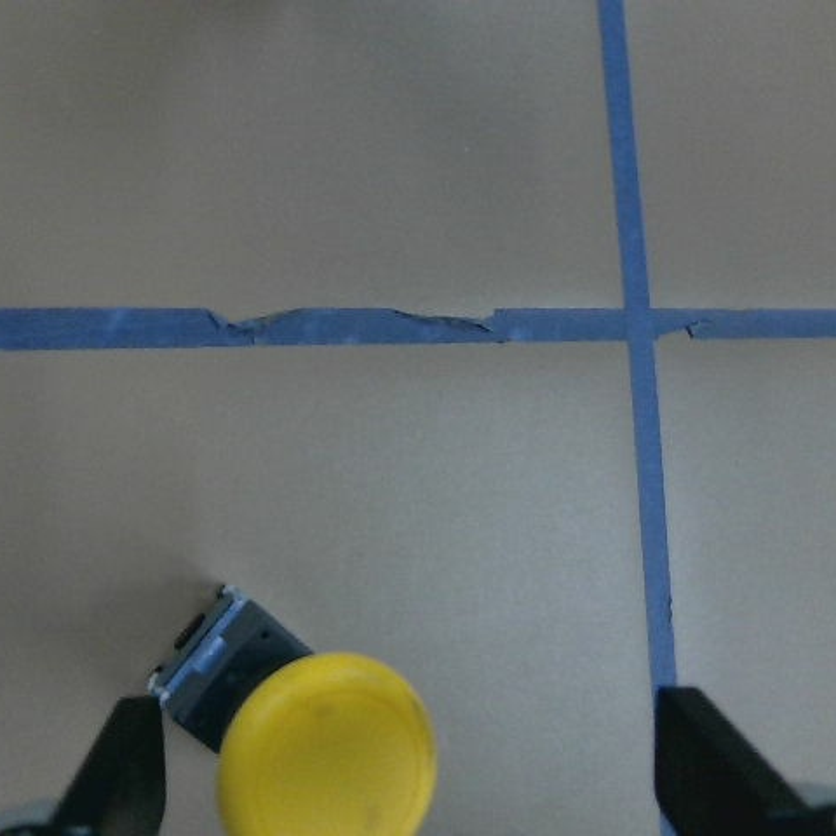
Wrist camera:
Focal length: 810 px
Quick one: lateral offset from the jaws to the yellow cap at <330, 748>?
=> left 0.015 m
